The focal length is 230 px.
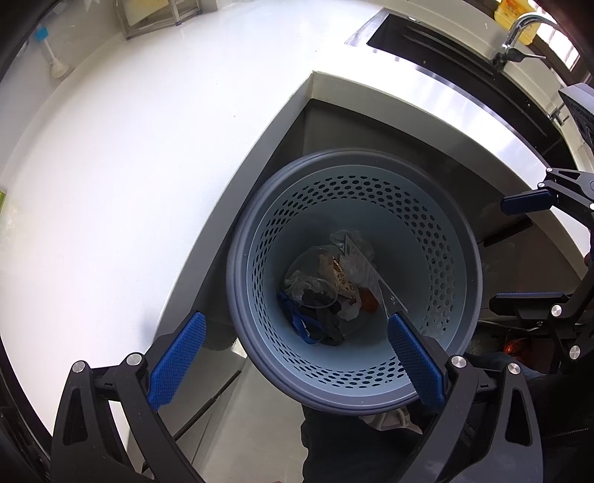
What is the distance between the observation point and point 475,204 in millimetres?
234

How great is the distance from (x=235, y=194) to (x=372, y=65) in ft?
0.67

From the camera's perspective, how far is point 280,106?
0.15m

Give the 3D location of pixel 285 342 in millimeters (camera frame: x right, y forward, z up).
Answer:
(-14, 259, -113)

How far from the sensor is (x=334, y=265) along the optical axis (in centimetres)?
42.6

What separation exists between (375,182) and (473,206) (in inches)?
5.86

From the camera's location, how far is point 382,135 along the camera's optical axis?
0.23 m

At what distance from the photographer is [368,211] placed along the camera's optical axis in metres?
0.32

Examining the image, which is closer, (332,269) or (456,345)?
(456,345)

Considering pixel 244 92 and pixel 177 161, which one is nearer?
pixel 177 161

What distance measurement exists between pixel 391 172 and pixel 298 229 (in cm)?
15.7

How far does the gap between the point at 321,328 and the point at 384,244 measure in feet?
0.57

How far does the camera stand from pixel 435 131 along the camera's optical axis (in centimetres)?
17.2

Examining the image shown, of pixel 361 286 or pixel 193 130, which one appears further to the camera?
pixel 361 286

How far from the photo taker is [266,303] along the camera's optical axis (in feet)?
0.89

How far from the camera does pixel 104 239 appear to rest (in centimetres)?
12.0

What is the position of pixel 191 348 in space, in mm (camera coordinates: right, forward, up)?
(-51, 94, -48)

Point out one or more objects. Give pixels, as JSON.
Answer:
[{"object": "metal rack", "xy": [156, 18]}, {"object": "yellow bottle", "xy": [516, 11]}, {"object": "stainless sink", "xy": [445, 44]}, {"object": "chrome faucet", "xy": [520, 29]}]
